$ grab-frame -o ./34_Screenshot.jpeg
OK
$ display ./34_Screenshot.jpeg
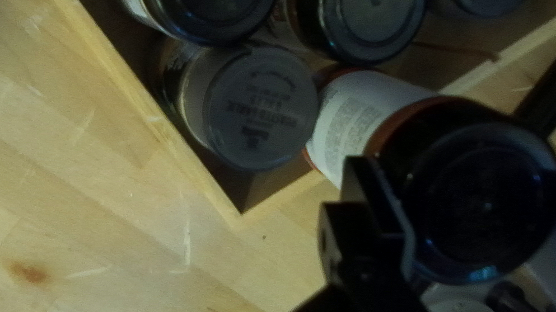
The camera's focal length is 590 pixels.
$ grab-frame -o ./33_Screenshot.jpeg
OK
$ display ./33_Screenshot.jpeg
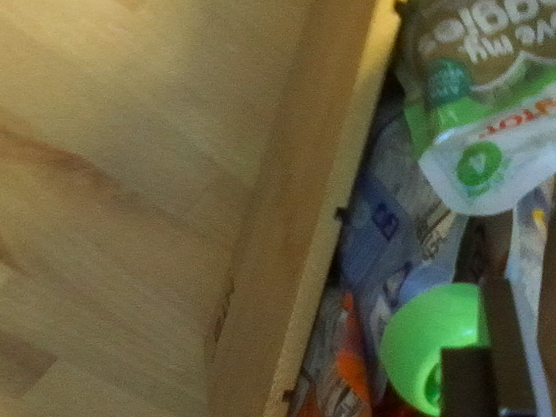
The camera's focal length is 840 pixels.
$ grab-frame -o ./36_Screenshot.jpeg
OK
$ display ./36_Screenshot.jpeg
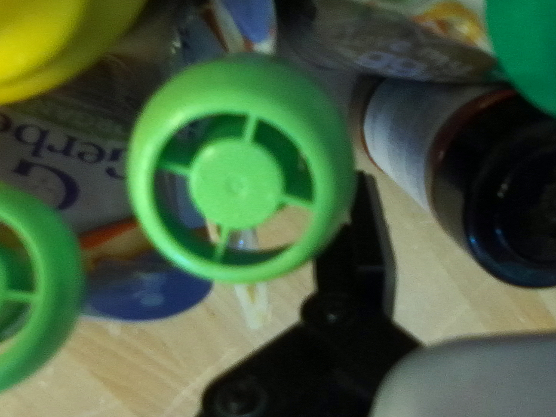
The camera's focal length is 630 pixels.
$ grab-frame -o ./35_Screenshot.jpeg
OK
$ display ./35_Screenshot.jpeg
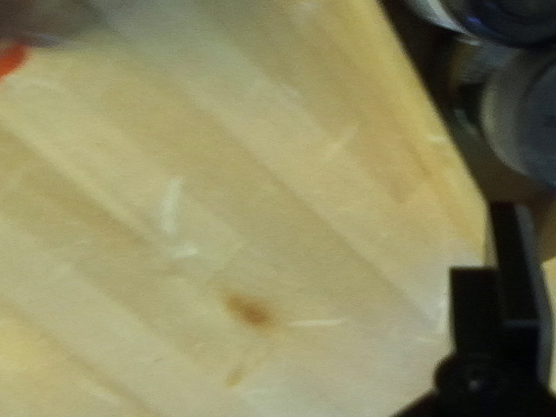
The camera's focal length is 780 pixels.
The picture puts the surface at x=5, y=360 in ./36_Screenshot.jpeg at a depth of 8.8 cm.
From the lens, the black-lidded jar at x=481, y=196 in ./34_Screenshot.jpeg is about 14.9 cm away.
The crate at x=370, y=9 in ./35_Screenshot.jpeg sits 25.3 cm from the camera.
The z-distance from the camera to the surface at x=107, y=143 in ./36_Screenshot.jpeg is 15.6 cm.
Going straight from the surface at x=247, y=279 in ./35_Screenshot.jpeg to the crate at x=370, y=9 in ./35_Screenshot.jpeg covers 14.0 cm.
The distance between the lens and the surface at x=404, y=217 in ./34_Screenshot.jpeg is 14.7 cm.
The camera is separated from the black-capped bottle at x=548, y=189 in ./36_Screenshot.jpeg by 13.9 cm.
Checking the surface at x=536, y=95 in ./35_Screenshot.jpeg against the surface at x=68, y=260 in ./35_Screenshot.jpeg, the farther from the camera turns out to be the surface at x=68, y=260 in ./35_Screenshot.jpeg.
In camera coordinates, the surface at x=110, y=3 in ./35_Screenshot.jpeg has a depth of 31.2 cm.
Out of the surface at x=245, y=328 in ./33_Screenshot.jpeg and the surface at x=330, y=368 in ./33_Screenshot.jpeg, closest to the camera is the surface at x=330, y=368 in ./33_Screenshot.jpeg.
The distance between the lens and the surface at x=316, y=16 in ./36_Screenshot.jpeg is 12.7 cm.
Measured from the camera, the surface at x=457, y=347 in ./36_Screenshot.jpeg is 9.4 cm away.
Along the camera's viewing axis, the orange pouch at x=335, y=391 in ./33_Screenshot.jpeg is 24.4 cm out.
